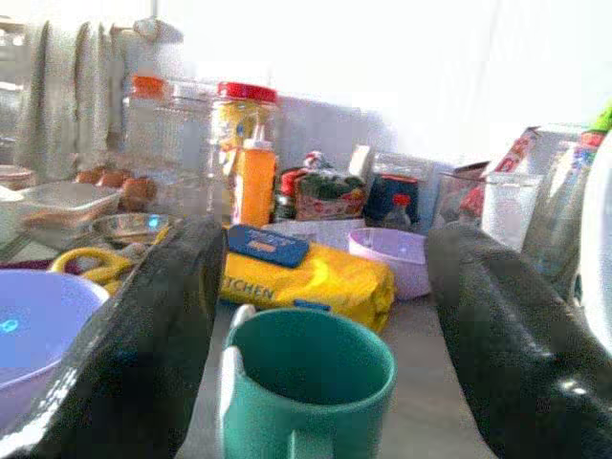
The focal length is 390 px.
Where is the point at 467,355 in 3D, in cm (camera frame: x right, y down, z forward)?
(3.1, 2.5, 7.2)

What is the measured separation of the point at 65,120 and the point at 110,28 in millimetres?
248

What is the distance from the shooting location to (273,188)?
53.2 cm

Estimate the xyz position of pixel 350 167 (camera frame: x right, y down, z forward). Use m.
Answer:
(0.069, -0.087, 0.592)

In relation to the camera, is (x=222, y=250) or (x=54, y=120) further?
(x=54, y=120)

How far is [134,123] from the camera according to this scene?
79.8cm

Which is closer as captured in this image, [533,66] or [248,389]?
[248,389]

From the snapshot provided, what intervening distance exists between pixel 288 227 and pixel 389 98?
0.283 m

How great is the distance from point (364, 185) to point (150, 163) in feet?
1.555

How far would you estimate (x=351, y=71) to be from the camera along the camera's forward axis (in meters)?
0.642

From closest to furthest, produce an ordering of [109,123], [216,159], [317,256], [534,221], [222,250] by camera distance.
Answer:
[222,250], [317,256], [534,221], [216,159], [109,123]

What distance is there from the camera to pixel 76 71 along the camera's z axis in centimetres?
85.9

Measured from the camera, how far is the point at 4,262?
370mm

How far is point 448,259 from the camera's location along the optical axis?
0.081 metres

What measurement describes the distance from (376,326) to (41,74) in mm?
993

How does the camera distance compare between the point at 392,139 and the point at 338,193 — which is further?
the point at 392,139

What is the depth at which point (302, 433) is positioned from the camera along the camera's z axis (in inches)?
5.89

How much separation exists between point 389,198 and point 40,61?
0.877 m

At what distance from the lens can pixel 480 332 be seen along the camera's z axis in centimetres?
6.8

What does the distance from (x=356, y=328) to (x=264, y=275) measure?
0.464ft

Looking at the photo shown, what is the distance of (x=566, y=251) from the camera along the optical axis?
19.15 inches

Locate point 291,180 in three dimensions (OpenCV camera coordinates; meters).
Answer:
(-0.019, -0.061, 0.528)

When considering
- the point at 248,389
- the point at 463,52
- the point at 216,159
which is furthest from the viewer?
the point at 216,159
